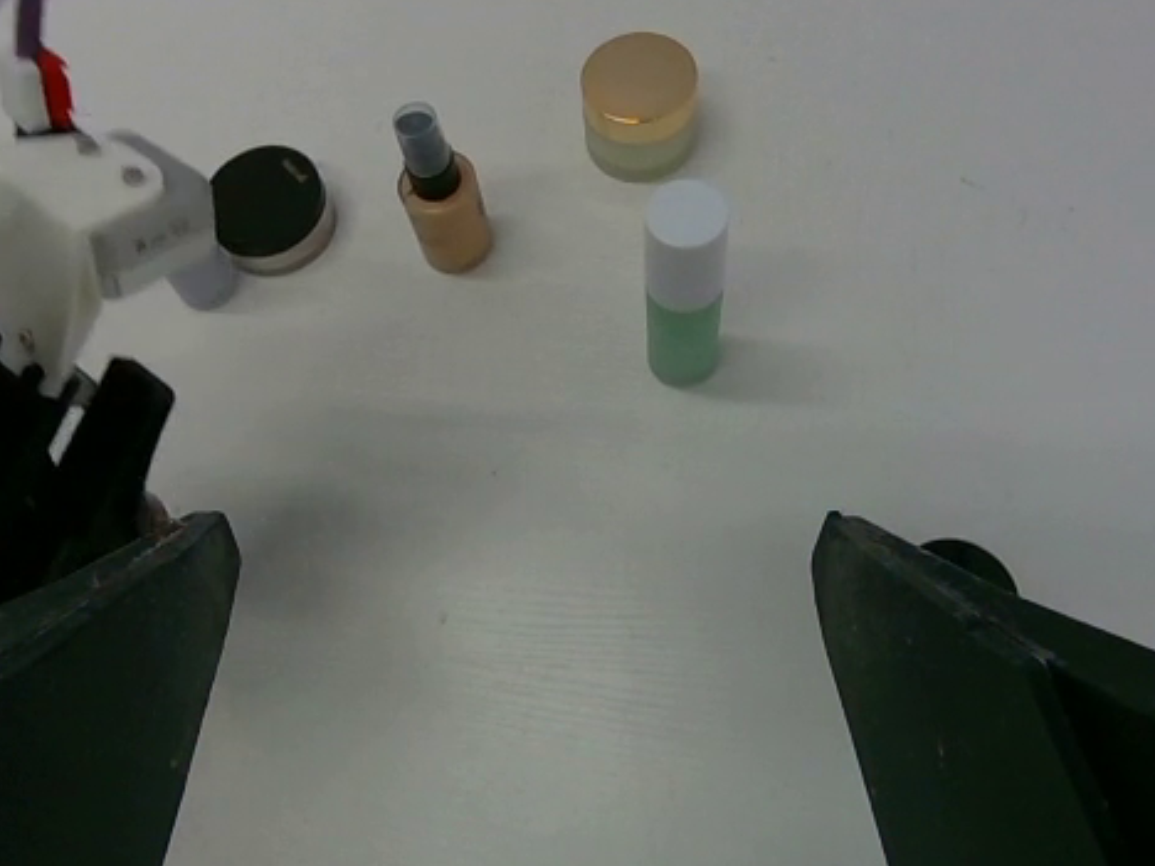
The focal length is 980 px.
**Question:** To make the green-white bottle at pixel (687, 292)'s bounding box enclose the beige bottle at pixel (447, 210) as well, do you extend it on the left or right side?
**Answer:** Left.

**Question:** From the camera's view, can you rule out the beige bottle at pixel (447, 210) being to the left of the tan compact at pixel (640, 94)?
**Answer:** No.

